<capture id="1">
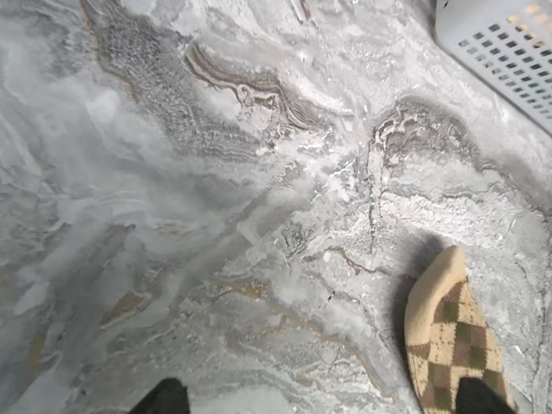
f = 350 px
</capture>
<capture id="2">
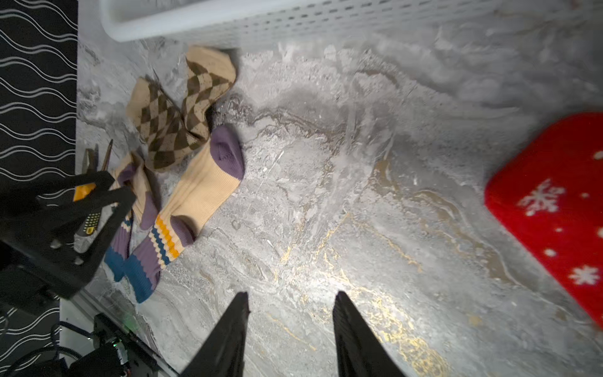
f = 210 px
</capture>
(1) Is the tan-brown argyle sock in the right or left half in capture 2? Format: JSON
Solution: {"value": "left"}
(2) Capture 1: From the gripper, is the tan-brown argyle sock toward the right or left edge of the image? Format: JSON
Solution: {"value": "right"}
